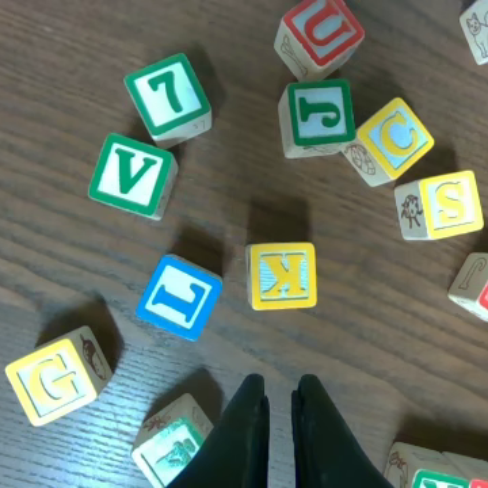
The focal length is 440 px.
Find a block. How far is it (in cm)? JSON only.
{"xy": [58, 377], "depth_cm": 18.9}
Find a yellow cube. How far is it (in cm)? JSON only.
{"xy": [281, 263], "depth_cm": 20.2}
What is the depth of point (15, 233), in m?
0.215
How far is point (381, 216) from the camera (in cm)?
24.1
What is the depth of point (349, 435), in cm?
6.7
